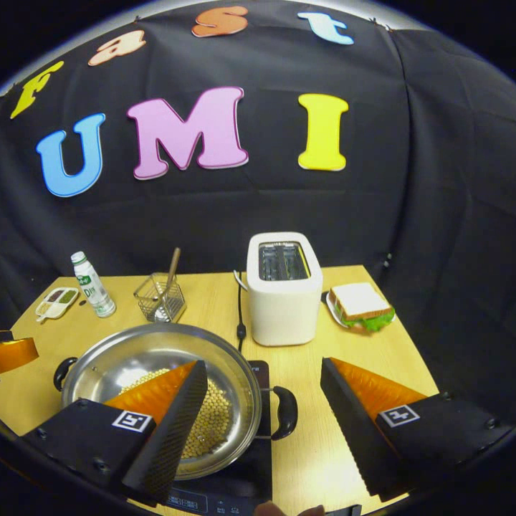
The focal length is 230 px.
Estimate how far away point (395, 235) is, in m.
0.864
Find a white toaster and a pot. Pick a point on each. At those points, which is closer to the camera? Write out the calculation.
White toaster: pixel (283, 267), depth ≈ 41.0 cm
Pot: pixel (162, 345), depth ≈ 31.3 cm
Compare the depths: 31.3 < 41.0
Answer: pot
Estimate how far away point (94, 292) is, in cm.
47.5
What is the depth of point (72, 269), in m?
0.742
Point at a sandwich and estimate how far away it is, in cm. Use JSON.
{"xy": [362, 310], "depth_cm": 42.8}
